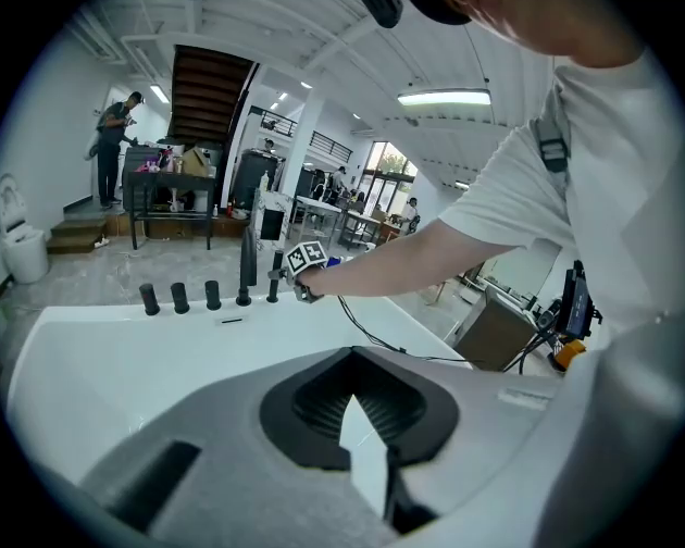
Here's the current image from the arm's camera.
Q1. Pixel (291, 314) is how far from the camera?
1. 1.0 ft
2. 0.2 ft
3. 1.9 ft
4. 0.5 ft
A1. 3.

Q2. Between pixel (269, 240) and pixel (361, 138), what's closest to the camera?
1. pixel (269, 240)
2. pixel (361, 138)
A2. 1.

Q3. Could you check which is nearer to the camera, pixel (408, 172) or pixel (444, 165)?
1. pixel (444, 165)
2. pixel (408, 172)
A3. 1.

